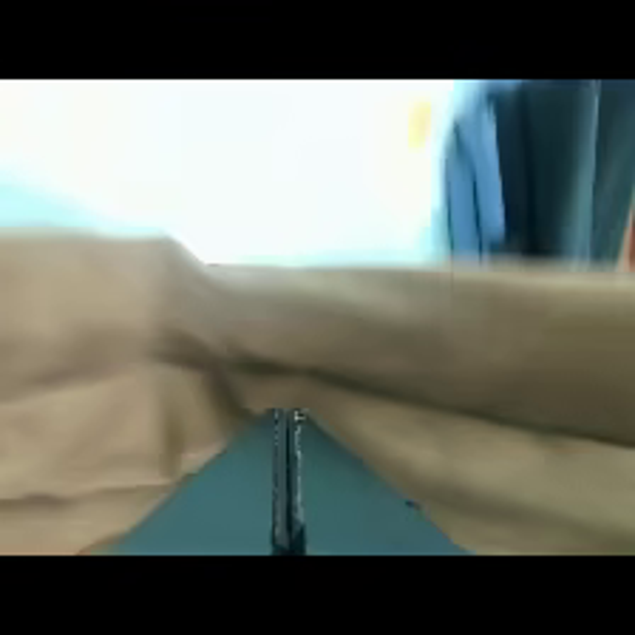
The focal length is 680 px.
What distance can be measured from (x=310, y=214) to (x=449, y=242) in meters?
0.162

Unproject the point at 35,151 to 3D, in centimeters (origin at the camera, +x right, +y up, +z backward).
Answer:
(-8.3, 5.6, -21.7)

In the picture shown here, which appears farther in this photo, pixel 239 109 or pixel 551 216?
pixel 551 216

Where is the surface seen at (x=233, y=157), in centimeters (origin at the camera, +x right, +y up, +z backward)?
(-2.6, 7.2, -28.8)

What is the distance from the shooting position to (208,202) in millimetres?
282

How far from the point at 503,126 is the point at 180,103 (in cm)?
25.7

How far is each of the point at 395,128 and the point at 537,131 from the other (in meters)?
0.113

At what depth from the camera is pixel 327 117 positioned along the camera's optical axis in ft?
1.086

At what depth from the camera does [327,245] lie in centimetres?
35.6

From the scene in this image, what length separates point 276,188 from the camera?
0.314m

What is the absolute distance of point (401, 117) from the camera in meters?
0.382

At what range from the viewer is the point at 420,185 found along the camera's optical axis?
416mm

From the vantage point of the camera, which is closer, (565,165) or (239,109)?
(239,109)

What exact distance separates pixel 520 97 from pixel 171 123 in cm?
26.3

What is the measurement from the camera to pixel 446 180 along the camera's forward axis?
44.2cm

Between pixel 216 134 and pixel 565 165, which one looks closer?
pixel 216 134

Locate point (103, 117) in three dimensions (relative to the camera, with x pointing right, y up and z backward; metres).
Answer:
(-0.066, 0.072, -0.233)

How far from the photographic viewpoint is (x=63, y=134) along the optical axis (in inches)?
8.80

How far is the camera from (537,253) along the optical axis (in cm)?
47.3

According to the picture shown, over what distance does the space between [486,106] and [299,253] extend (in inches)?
7.48

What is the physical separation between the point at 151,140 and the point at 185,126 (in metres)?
0.018
